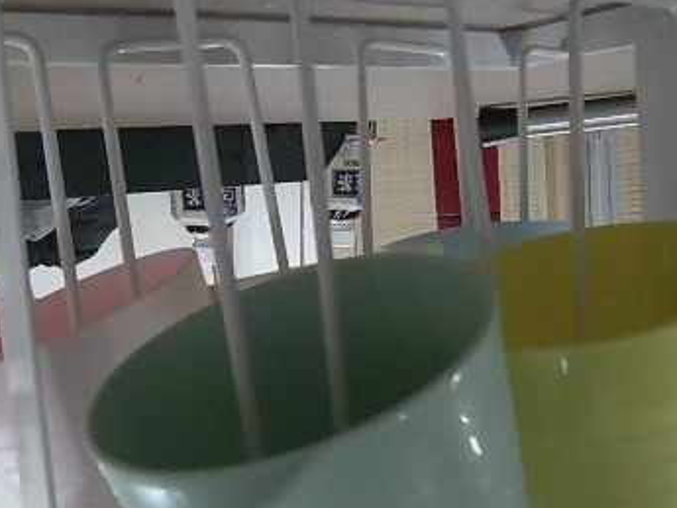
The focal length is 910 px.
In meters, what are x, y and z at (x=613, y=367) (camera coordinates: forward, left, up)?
(0.173, -0.051, -0.021)

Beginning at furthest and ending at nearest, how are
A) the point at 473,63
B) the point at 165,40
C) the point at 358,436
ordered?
1. the point at 473,63
2. the point at 165,40
3. the point at 358,436

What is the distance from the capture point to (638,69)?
0.314 meters

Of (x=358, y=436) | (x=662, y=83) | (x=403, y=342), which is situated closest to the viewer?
(x=358, y=436)

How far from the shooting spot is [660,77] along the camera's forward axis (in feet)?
1.016

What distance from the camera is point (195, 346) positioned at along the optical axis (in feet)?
0.627

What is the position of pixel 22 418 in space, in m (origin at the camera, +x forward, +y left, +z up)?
(0.182, 0.065, -0.034)

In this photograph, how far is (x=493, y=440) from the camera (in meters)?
0.152

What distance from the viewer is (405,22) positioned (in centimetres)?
31.0

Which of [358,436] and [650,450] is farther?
[650,450]

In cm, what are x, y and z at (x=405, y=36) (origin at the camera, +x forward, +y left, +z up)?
(31.8, -2.3, 7.5)

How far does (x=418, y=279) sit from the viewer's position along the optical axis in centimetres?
18.5

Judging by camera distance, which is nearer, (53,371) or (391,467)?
(391,467)

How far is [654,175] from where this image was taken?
0.315m

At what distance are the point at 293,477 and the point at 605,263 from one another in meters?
0.129

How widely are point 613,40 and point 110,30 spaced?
0.173 metres

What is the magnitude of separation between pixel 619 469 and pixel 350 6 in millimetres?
159

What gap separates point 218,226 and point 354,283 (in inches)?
1.32

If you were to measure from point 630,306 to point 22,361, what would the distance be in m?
0.147

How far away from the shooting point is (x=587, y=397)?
0.176 m

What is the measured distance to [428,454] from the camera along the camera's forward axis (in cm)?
14.0

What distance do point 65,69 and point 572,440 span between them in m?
0.251

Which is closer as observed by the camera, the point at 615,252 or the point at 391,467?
the point at 391,467
